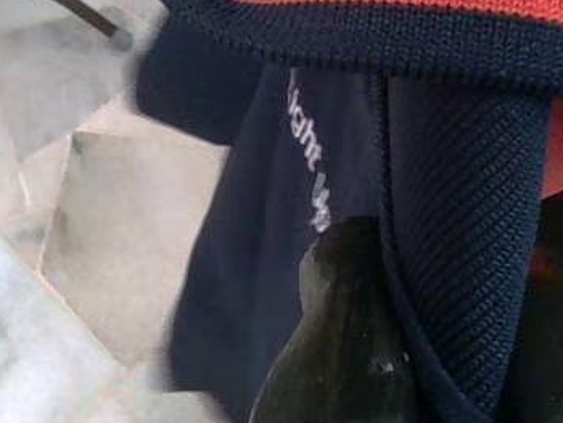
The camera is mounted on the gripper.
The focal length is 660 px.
The camera sees the spot at <97, 203> at a depth of 872 mm.
Of the spot at <499, 180> and the spot at <148, 161>, the one in front from the camera's view is the spot at <499, 180>.
The estimated depth of the spot at <16, 282> from the camera is 823 mm.
Measured from the camera, the spot at <161, 156> is 906 mm away.
Relative to the camera, the spot at <541, 172> sits at a depth of 59 mm.
From the lens, the spot at <423, 150> is about 61 mm away.
